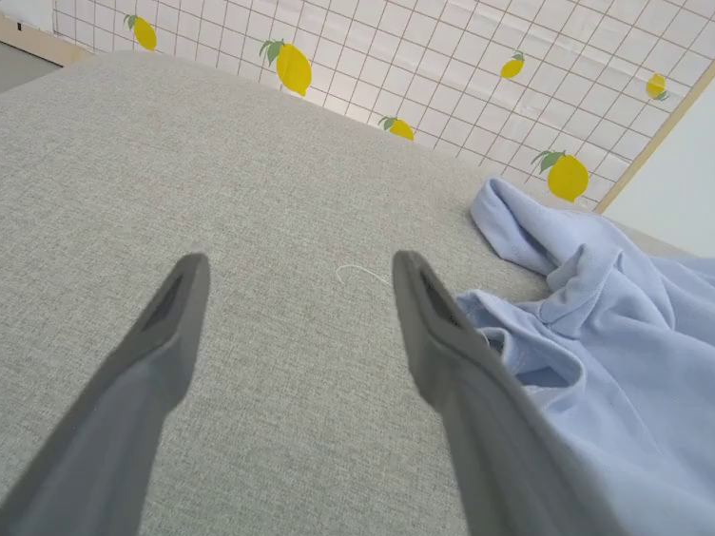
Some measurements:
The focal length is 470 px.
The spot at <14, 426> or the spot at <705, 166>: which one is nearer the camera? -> The spot at <14, 426>
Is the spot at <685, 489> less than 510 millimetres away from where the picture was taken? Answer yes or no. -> Yes
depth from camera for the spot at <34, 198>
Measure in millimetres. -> 234 millimetres
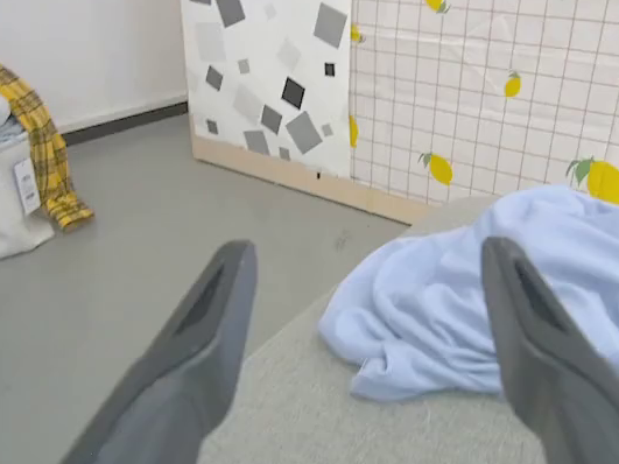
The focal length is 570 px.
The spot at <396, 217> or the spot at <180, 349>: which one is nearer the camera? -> The spot at <180, 349>
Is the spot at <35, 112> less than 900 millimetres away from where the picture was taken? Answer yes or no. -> No
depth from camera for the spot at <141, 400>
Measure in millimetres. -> 76 millimetres
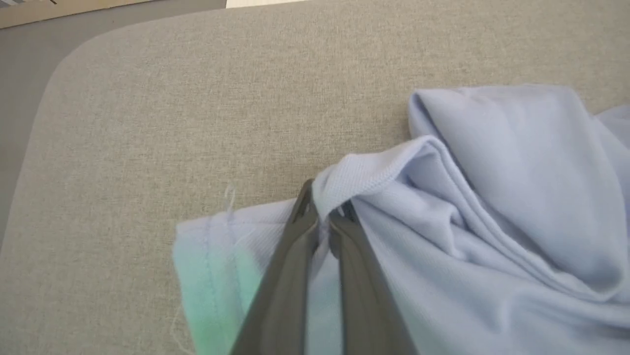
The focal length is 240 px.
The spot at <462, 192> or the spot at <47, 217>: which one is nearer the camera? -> The spot at <462, 192>
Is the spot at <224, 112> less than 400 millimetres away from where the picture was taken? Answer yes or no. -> Yes
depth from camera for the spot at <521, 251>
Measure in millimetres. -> 116 millimetres
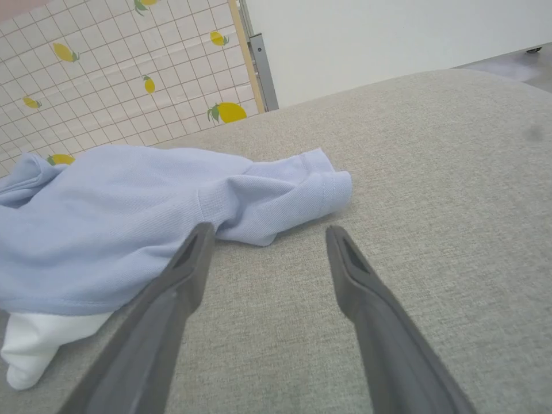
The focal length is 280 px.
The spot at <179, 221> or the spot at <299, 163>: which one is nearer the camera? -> The spot at <179, 221>
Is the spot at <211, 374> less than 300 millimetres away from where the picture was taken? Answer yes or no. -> Yes
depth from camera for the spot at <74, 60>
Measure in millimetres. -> 733 millimetres
